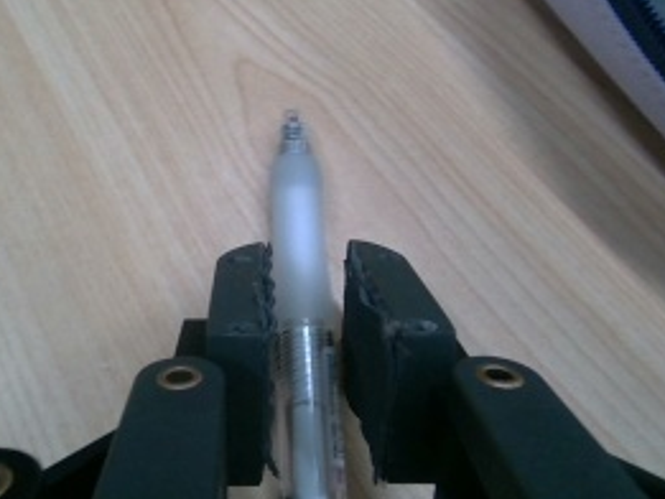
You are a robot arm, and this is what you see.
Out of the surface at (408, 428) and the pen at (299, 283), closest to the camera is the surface at (408, 428).
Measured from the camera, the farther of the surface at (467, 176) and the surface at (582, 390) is the surface at (467, 176).
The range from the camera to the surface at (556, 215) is 131 millimeters.
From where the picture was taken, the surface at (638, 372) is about 115 millimeters away.
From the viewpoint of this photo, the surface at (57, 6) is 150 millimeters away.
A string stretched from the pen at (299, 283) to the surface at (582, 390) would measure 60 millimeters.
